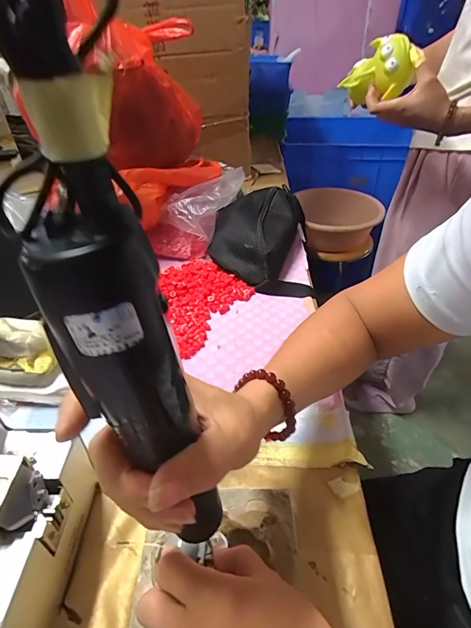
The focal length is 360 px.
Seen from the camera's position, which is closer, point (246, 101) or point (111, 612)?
point (111, 612)

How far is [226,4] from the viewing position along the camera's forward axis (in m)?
0.74

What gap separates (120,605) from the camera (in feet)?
0.86

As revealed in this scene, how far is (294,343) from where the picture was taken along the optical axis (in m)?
0.32

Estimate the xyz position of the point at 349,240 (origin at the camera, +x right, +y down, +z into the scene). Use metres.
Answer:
(0.402, -0.261, 1.276)

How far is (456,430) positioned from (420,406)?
0.13 meters

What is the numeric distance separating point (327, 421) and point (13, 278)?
0.44m

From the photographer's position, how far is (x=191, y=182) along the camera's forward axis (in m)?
0.65

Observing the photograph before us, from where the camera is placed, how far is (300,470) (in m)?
0.34

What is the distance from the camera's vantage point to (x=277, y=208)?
67.3 centimetres

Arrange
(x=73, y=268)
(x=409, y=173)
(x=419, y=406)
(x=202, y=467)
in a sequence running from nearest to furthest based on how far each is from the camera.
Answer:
(x=73, y=268)
(x=202, y=467)
(x=409, y=173)
(x=419, y=406)

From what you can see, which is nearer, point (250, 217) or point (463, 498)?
point (463, 498)

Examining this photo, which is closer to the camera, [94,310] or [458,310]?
[94,310]

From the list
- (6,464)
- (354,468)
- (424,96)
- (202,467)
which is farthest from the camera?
(424,96)

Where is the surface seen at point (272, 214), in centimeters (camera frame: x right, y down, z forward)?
(6.9, -18.2, 66.3)

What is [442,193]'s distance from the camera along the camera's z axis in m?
0.72

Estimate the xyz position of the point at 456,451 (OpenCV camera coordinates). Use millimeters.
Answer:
(704, 437, 1149)

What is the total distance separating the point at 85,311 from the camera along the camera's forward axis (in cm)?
10.8

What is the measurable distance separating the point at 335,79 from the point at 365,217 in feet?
3.84

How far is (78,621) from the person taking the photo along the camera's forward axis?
256mm

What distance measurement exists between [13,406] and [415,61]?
760mm

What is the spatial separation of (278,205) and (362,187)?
0.92m

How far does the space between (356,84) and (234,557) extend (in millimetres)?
775
